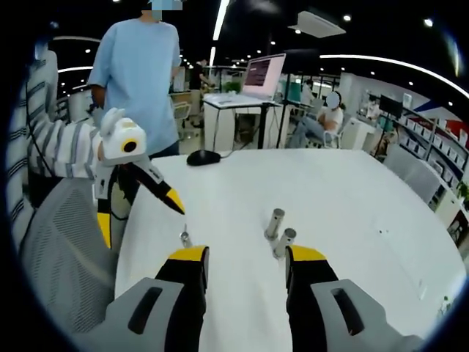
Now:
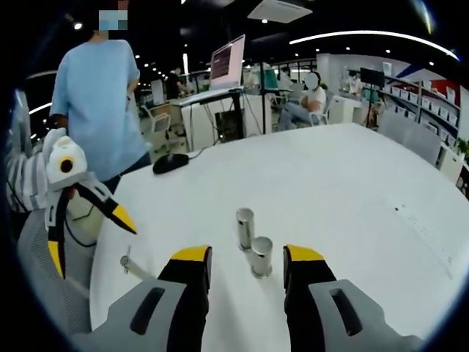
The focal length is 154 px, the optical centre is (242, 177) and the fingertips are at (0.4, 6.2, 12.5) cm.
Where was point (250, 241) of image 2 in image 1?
[275, 232]
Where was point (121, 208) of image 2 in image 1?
[174, 192]
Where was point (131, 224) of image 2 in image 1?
[182, 206]
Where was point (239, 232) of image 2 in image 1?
[270, 225]
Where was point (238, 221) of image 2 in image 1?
[273, 217]
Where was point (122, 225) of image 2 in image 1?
[173, 206]
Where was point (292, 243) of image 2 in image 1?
[296, 244]
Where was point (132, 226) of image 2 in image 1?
[182, 208]
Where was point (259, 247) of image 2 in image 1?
[289, 234]
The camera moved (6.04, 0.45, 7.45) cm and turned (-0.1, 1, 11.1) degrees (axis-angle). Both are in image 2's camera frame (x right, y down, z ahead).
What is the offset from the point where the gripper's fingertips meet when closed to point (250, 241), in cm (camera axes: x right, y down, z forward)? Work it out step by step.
In image 1: (275, 232)
Lens distortion: too large to triangulate
Estimated depth: about 17.8 cm
Right of the camera: about 0.9 cm
Down from the camera: about 7.9 cm
From the fingertips = (right, down, depth) - fingertips = (0.9, 7.9, 17.8) - (0.4, 6.2, 12.5) = (0.5, 1.7, 5.3) cm
Between the fingers? no
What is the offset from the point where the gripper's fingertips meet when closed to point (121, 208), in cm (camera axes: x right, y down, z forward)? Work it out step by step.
In image 1: (174, 192)
Lens distortion: too large to triangulate
Estimated depth: about 17.6 cm
Right of the camera: about -18.4 cm
Down from the camera: about 4.7 cm
From the fingertips = (right, down, depth) - fingertips = (-18.4, 4.7, 17.6) - (0.4, 6.2, 12.5) = (-18.8, -1.5, 5.1) cm
Between the fingers? no
